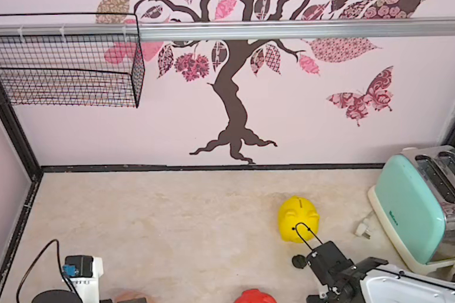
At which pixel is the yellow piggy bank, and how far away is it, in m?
(298, 218), 1.017 m
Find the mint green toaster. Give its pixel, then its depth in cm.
(432, 205), 91.6 cm
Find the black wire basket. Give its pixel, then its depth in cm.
(32, 61), 96.5 cm
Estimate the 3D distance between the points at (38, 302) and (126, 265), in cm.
54.3
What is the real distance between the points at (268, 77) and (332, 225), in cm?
40.8
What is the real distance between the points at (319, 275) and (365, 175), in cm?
55.2
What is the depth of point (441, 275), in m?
1.00
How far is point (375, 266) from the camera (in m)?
0.68
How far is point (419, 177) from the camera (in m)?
0.96
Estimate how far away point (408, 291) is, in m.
0.59
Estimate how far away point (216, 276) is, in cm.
102.0
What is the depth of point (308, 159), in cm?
127.4
